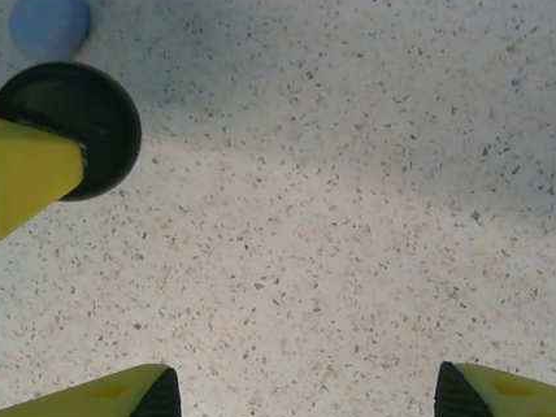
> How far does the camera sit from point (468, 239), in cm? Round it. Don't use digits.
twenty-three centimetres
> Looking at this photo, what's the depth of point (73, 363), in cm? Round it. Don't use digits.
twenty-eight centimetres
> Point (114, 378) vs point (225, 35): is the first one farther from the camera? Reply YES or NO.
NO
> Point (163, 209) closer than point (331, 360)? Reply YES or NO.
NO
